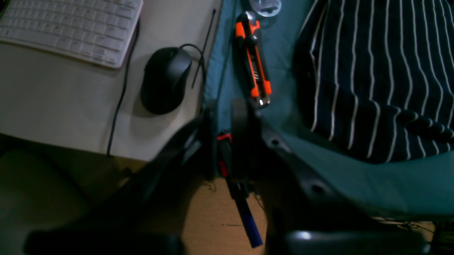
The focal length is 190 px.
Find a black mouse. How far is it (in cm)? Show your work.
Location: (167, 67)
Edge pixels: (157, 114), (172, 47)
Apparent span = sqrt((172 - 157)^2 + (114 - 47)^2) = 69 px
True span ≈ 10.2 cm
Depth = focal length * true span / apparent span = 190 * 10.2 / 69 = 28.1 cm
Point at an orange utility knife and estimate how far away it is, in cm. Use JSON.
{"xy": [248, 35], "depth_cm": 29.8}
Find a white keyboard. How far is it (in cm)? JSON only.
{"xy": [81, 29], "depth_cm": 30.4}
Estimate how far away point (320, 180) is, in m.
0.064
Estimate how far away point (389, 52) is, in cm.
30.6
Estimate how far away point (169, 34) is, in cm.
31.8
